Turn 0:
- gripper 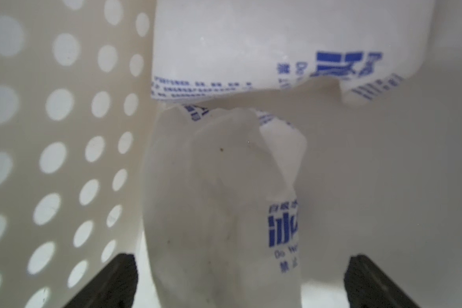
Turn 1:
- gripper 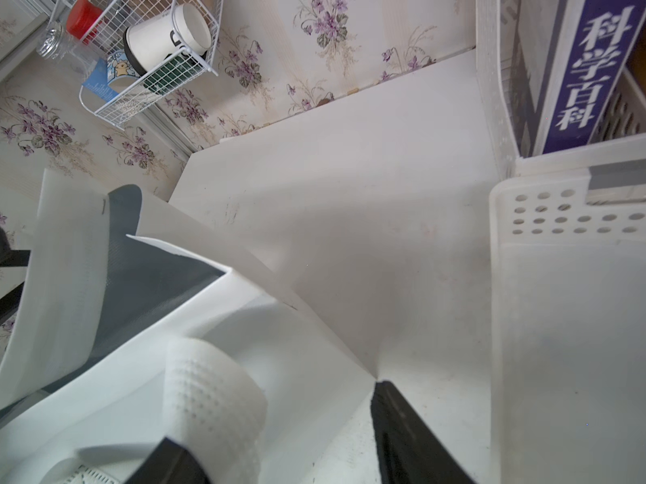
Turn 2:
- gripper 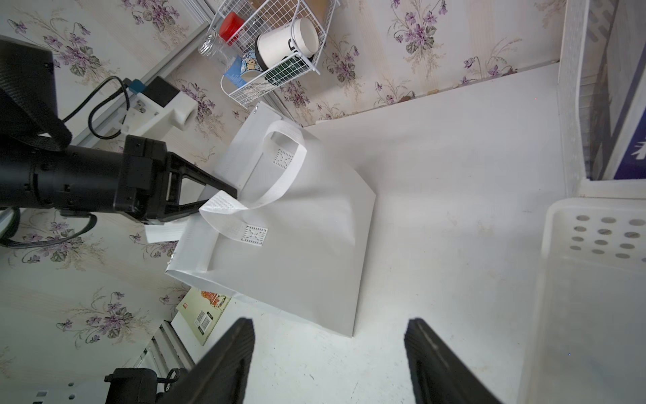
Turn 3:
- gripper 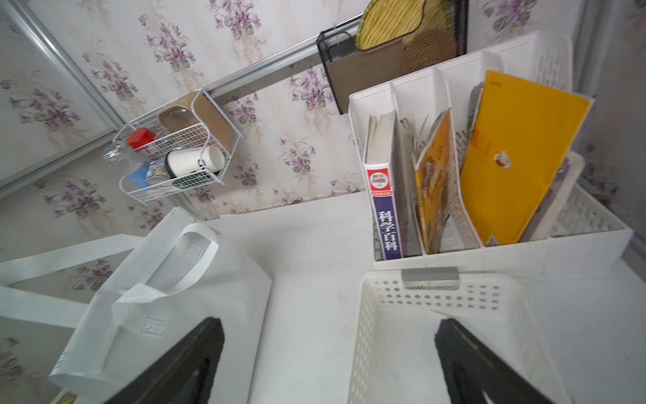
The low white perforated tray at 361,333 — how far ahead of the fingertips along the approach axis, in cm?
About 15 cm
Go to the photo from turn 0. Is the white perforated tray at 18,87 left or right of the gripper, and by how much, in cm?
Left: 6 cm
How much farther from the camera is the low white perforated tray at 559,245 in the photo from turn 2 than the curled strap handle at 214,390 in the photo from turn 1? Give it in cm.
16 cm
